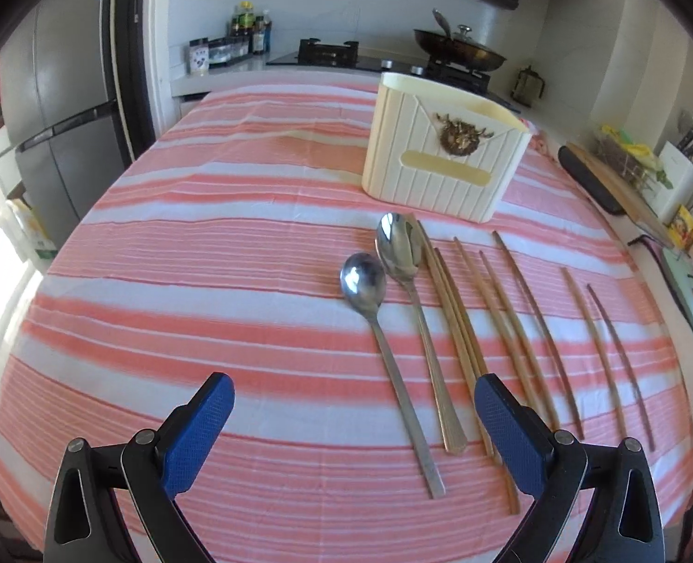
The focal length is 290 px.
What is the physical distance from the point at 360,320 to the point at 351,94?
0.56 meters

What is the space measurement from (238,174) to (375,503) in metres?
0.34

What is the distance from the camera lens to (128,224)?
244 millimetres

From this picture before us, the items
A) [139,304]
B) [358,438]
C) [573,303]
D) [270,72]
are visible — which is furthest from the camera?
[270,72]

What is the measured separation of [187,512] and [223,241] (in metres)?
0.22

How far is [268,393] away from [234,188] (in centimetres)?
22.7

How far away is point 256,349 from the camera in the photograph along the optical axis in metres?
0.18

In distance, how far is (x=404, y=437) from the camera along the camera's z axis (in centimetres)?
15.4

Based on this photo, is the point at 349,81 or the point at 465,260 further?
the point at 349,81

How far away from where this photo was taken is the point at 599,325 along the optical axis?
23.1cm

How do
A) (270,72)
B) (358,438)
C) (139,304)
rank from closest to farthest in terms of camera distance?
1. (358,438)
2. (139,304)
3. (270,72)

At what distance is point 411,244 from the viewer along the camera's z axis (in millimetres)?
238

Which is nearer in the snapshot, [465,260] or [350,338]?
[350,338]

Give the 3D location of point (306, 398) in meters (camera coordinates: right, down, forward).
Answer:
(-0.025, 0.071, 0.165)

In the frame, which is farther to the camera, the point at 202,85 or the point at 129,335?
the point at 202,85

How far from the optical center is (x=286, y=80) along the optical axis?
0.55 metres

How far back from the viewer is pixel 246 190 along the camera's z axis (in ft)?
0.96

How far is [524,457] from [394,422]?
10.8cm

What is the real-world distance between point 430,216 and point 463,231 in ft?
0.13

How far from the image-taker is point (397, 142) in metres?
0.25

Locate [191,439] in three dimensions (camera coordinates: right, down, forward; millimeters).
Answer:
(-49, 48, 70)

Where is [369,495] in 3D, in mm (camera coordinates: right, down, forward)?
(13, 121, 129)

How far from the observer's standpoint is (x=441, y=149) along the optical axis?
0.24 metres
